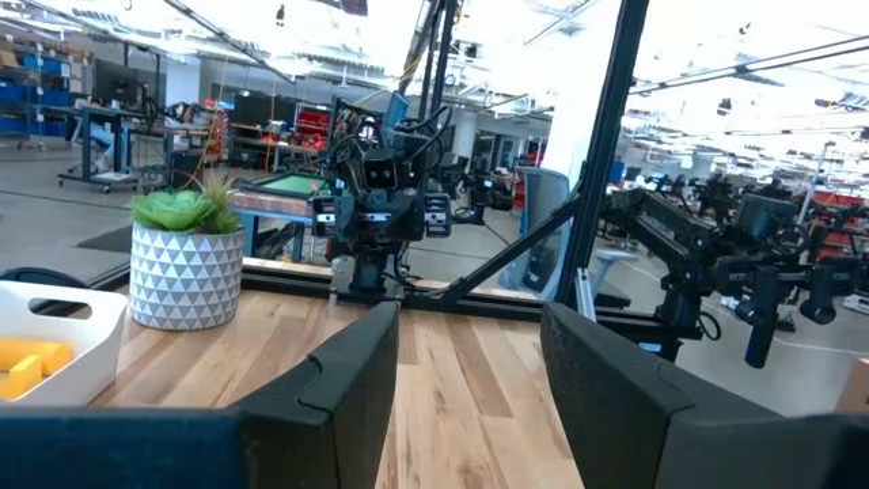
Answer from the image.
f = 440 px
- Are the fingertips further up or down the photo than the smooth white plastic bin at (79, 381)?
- up
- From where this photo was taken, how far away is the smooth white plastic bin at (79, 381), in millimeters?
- ~373 millimetres
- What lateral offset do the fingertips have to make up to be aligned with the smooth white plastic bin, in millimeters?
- left by 318 millimetres
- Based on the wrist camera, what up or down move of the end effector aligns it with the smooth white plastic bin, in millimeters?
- down by 179 millimetres
